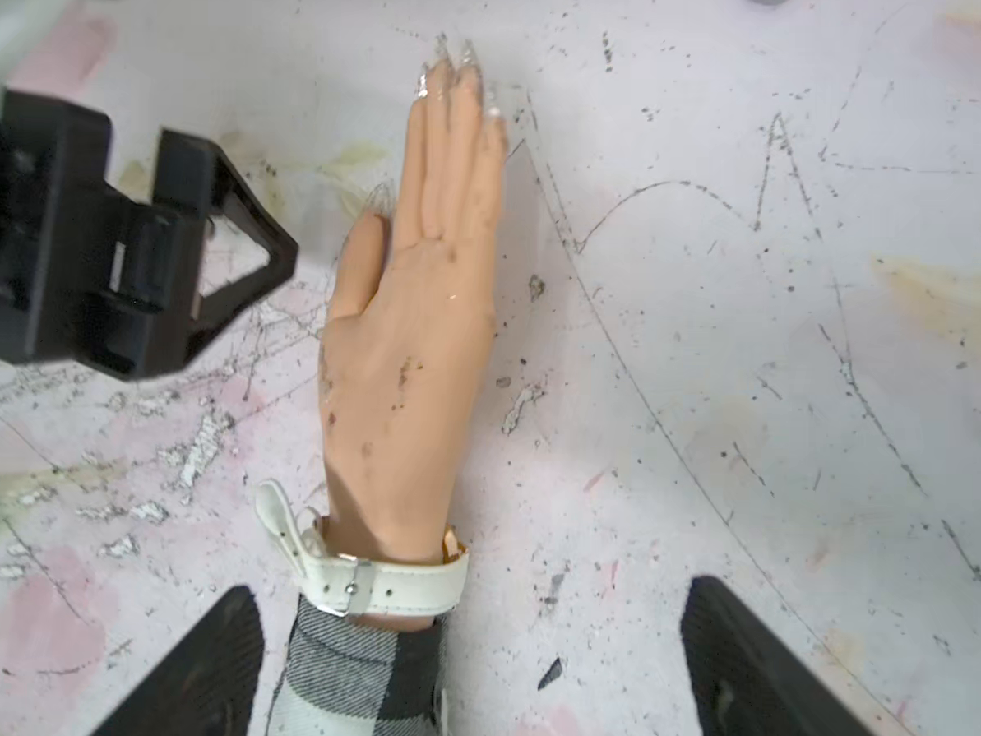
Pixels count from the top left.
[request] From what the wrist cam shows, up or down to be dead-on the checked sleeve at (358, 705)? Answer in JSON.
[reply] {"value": "down"}
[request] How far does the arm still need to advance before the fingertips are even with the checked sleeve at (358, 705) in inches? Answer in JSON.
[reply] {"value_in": 1.5}
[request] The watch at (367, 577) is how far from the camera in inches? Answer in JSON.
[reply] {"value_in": 7.0}
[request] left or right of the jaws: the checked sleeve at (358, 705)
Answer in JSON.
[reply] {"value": "left"}
